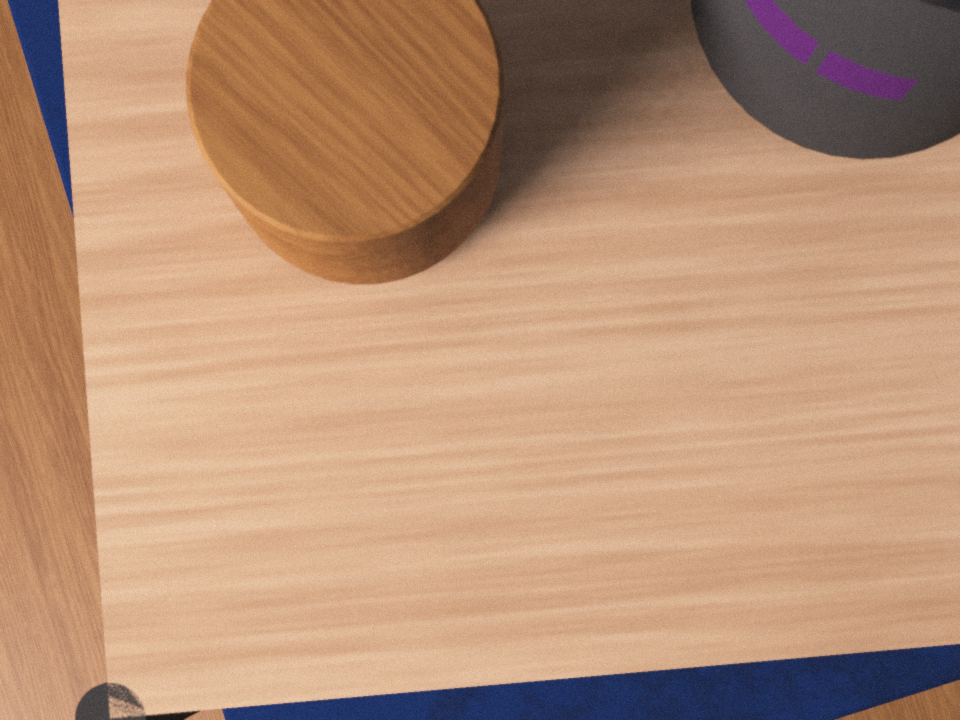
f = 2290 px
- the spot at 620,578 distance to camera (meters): 0.424
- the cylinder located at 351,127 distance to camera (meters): 0.371
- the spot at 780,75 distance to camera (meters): 0.389
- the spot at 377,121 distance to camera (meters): 0.371
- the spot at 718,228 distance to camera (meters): 0.430
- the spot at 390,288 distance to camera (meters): 0.429
